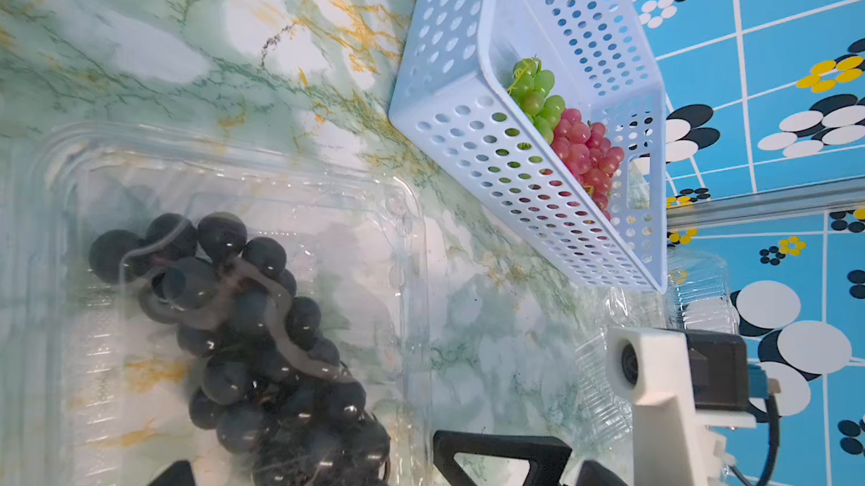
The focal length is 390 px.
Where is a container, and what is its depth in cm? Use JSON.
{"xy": [101, 377], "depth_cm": 14.8}
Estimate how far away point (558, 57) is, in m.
0.446
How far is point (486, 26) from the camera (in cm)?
19.6
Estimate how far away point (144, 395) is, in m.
0.157
